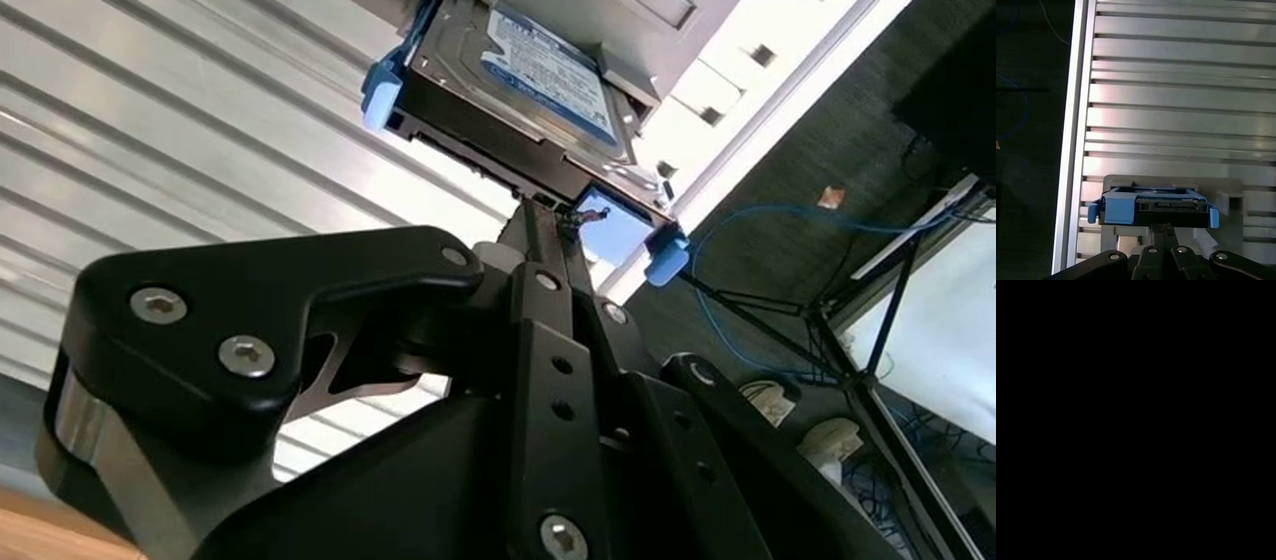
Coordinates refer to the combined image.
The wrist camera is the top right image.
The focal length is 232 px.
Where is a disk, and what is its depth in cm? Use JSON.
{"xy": [1154, 207], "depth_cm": 21.0}
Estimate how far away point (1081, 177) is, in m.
0.366
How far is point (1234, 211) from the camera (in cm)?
34.5
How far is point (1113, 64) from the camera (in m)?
0.381
